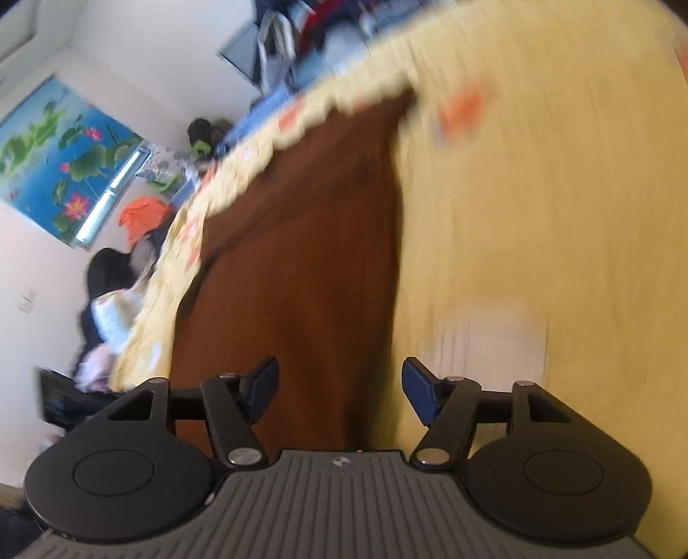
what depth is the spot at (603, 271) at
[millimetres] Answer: 118 mm
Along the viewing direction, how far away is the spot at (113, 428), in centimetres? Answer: 5.5 cm
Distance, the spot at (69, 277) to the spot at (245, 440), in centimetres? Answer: 253.9 cm
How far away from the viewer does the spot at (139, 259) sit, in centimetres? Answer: 109.5 cm
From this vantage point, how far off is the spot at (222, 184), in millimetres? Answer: 756 mm
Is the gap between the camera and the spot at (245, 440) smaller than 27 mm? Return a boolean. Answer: False
